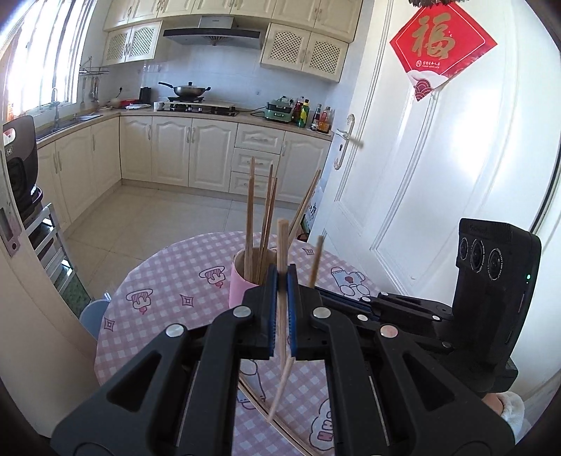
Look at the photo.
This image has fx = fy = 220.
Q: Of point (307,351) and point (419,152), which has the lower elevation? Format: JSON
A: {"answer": "point (307,351)"}
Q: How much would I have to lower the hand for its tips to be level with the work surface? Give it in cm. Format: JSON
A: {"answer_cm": 22.6}
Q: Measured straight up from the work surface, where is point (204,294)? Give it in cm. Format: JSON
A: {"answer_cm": 0.0}
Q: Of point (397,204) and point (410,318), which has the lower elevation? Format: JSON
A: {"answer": "point (397,204)"}
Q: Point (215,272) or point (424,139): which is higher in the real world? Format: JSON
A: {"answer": "point (424,139)"}
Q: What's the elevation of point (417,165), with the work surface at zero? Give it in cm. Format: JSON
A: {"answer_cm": 25.8}
